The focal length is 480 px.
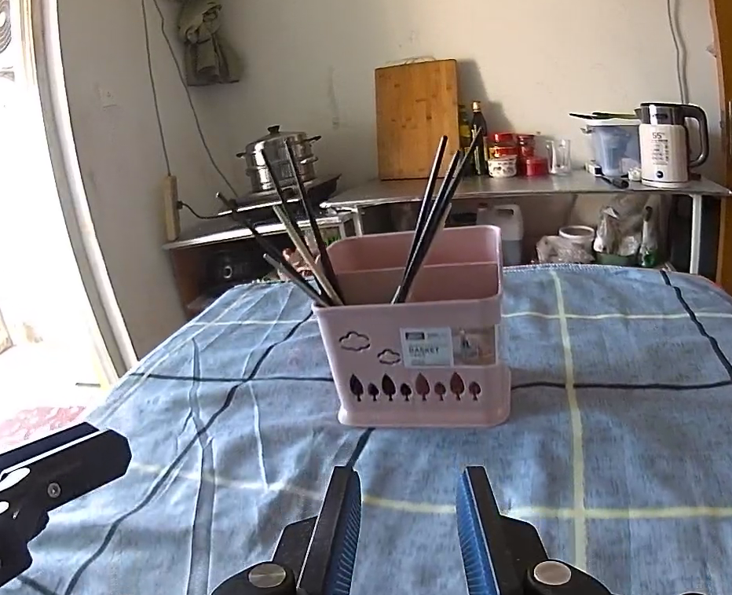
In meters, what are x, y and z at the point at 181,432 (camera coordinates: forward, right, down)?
(0.436, -0.182, 0.127)

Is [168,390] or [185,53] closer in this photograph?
[168,390]

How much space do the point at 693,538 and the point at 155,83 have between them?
1932 mm

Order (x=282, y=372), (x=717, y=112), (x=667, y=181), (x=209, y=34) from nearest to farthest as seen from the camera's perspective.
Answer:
1. (x=282, y=372)
2. (x=667, y=181)
3. (x=717, y=112)
4. (x=209, y=34)

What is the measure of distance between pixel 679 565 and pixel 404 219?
158.2cm

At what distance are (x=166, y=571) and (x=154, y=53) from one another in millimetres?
1814

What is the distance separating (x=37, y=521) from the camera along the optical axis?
4.48 inches

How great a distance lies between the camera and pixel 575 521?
10.02 inches

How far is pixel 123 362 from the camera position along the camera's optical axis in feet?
5.186

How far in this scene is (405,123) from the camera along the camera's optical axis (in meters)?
1.688

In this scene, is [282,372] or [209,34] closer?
[282,372]

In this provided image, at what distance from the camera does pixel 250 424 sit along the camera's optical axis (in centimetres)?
42.3

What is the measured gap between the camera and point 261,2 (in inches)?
67.18

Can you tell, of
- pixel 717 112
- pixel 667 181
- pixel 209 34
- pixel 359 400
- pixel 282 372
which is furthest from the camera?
pixel 209 34

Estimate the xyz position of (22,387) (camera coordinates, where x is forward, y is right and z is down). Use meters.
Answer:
(2.475, -2.206, 0.483)

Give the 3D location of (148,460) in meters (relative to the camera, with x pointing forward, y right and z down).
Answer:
(0.400, -0.205, 0.144)

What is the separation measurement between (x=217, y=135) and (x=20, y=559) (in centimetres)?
204.3

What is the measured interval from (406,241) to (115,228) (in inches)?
54.07

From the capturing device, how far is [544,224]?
5.504 feet

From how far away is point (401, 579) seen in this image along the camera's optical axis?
9.67 inches

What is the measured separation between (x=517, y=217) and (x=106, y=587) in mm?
1581

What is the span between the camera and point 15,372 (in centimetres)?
278.4

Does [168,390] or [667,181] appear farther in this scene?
[667,181]
